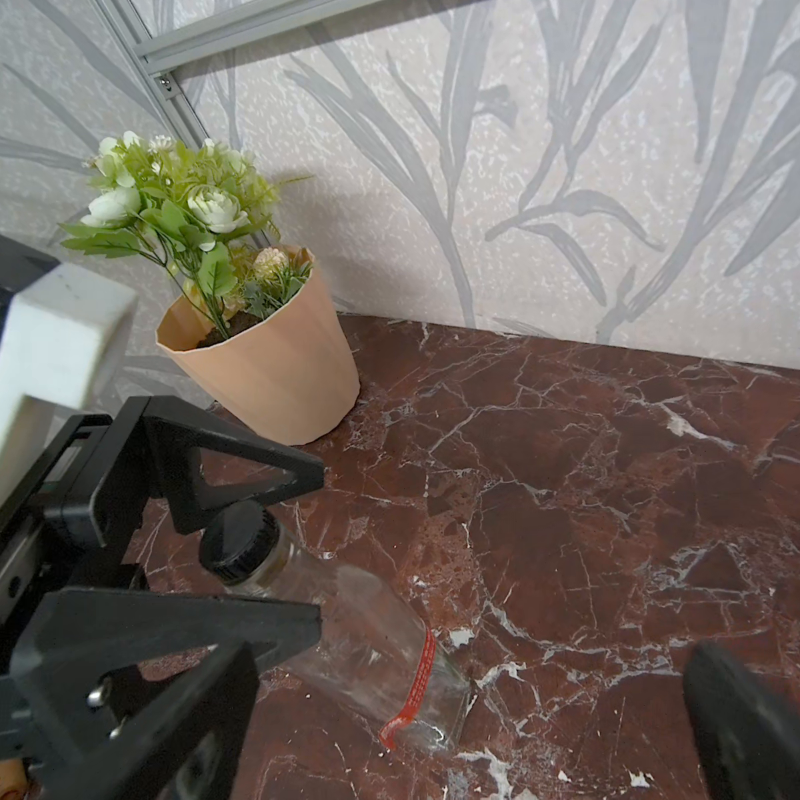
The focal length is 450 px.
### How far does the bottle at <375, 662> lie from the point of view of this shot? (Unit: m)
0.225

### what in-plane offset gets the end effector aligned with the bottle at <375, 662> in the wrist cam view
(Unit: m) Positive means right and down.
(-0.046, 0.121)

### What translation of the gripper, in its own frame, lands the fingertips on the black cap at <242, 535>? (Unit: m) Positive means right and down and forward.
(-0.088, 0.034, 0.073)

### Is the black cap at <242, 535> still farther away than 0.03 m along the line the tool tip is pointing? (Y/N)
Y.

